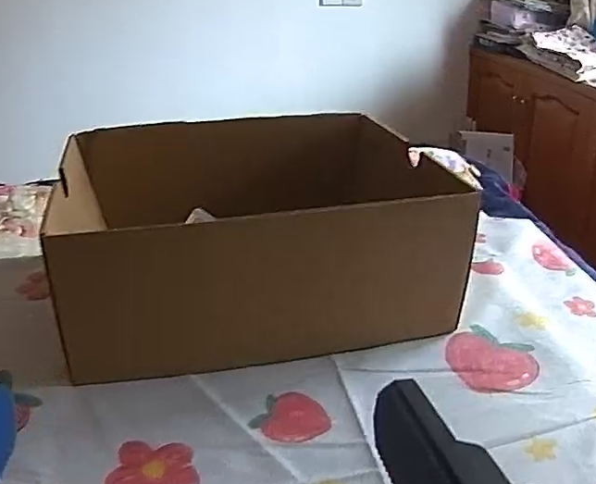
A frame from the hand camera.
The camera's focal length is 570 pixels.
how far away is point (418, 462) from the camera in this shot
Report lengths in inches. Around 3.6 inches
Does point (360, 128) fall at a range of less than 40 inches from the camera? Yes
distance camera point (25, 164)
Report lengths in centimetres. Around 202.0 centimetres
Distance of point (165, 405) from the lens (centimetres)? Around 36.5 centimetres
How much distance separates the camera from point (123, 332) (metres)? Around 0.362 metres
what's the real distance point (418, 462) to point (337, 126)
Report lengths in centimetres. Around 52.0 centimetres
